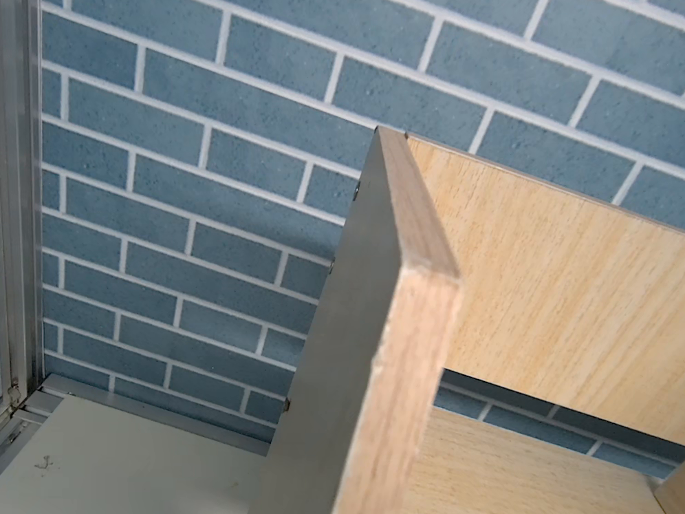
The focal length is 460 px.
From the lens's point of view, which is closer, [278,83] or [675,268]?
[675,268]

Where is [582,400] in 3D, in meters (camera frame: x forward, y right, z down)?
(0.220, 0.112, 0.064)

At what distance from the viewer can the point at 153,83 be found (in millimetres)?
392

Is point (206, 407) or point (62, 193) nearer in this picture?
point (62, 193)

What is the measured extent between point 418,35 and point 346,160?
0.10 metres

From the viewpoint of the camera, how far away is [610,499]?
0.23 metres

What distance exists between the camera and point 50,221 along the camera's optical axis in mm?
445

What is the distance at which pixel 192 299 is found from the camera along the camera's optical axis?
46.6 centimetres

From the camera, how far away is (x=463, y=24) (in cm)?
36.6

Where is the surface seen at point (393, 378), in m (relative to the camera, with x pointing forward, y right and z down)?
(0.071, 0.008, 0.018)

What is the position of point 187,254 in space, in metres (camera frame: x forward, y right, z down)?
(0.448, -0.154, -0.001)

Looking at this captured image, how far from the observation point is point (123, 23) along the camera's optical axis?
0.38 m

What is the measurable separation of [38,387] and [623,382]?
555 millimetres

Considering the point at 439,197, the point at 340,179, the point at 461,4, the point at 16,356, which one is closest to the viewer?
the point at 439,197

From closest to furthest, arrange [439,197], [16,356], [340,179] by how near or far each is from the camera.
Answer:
[439,197] → [340,179] → [16,356]

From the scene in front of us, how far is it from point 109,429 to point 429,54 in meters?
0.45

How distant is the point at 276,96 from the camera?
39.0cm

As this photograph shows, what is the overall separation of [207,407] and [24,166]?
29.6 centimetres

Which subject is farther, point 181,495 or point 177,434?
point 177,434

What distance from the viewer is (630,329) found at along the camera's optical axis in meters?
0.20

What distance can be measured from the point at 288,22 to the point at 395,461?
362 mm

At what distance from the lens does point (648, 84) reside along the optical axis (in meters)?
0.38

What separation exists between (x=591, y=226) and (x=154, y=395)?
1.604 ft
